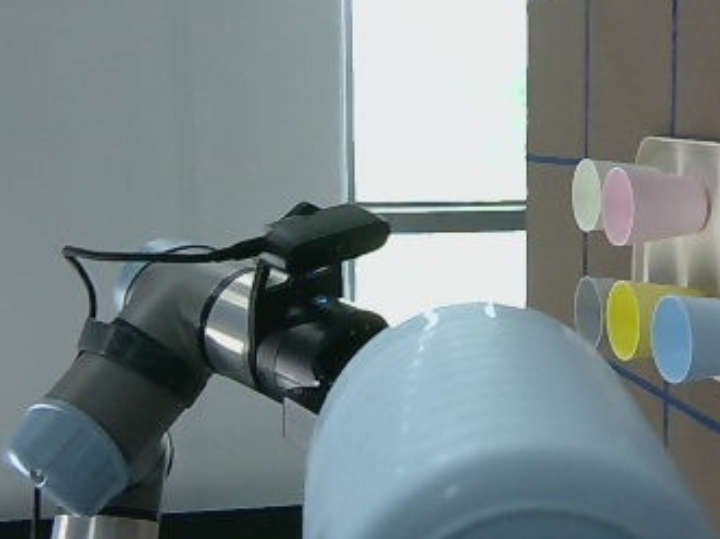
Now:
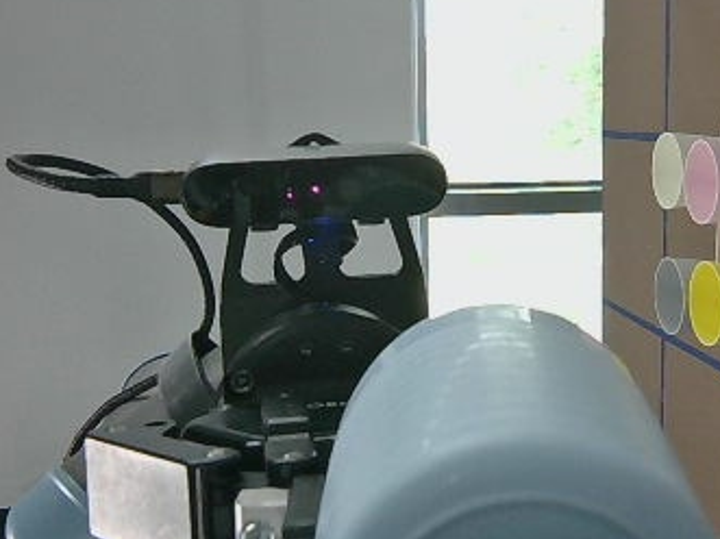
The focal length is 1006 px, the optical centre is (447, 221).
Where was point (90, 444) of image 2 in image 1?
moved
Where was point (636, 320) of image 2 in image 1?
hidden
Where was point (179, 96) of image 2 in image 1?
[107, 114]
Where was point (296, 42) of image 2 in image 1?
[226, 61]
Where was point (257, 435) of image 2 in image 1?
moved
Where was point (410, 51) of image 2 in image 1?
[339, 72]
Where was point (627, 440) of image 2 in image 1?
moved
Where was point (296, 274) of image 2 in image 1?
moved
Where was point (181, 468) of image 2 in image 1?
moved
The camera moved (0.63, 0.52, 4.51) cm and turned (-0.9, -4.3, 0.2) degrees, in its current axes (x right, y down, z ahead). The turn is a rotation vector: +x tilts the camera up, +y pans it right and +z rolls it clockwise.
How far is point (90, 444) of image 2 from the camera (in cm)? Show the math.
In image 1: it moved, so can't triangulate
Estimated depth ≈ 25.5 cm
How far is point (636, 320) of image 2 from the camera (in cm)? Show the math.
In image 1: hidden, so can't triangulate
Estimated depth ≈ 133.9 cm
